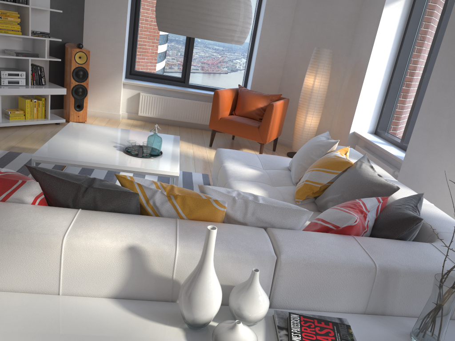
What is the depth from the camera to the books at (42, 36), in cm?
496.4
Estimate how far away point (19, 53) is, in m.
4.89
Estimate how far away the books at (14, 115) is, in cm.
497.4
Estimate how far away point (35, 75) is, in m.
5.06
